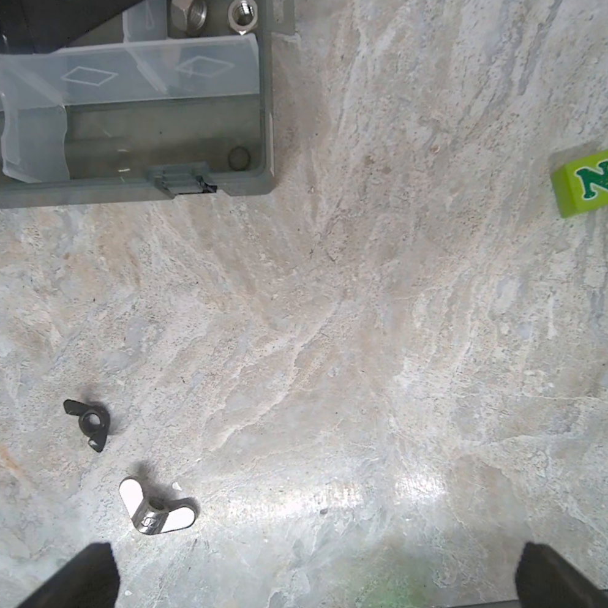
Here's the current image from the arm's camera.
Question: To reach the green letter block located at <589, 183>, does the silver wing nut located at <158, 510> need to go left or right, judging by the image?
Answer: Right.

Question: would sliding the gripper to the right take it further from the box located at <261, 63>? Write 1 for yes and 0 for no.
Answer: 1

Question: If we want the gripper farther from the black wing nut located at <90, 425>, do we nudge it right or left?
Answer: Right.

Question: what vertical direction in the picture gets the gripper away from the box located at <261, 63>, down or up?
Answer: Down.

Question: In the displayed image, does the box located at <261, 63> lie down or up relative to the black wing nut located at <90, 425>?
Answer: Up.

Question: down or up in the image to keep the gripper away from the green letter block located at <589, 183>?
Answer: Down.

